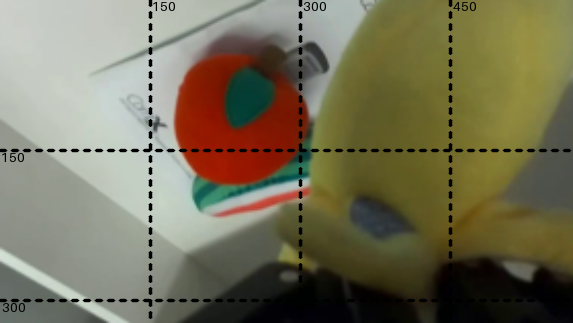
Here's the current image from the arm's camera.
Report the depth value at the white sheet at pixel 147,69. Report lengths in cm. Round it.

38

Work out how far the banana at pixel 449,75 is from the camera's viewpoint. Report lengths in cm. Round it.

14

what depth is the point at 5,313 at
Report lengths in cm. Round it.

49

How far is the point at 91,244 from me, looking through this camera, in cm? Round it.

44

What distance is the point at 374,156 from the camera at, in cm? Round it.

15

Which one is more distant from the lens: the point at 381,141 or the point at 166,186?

point at 166,186

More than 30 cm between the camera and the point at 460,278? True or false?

false

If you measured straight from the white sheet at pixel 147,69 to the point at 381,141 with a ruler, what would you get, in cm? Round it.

27

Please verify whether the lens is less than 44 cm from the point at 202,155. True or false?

true

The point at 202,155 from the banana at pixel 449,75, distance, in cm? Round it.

22

